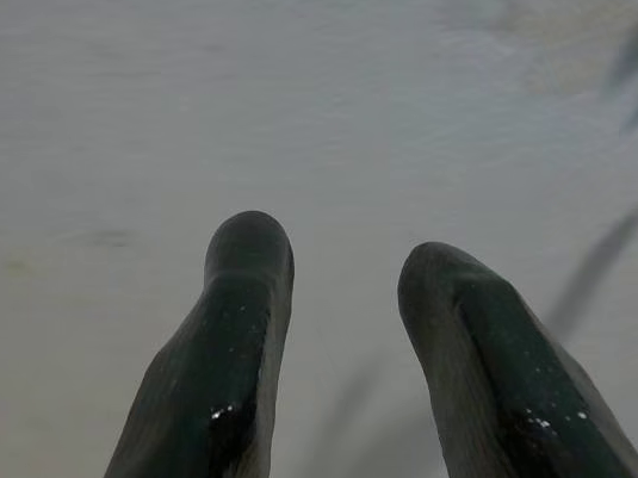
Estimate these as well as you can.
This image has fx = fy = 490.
Comparing pixel (379,13) and pixel (410,198), the smaller distance from the camera belongs to pixel (379,13).
Of pixel (468,286) and pixel (431,104), the shallower in depth is pixel (468,286).
Pixel (175,16) appears at a camera distance of 0.204 m.
Measured from the camera, pixel (256,39) is 0.209 m away.
In this image, the depth of pixel (514,314) is roughly 0.068 m.
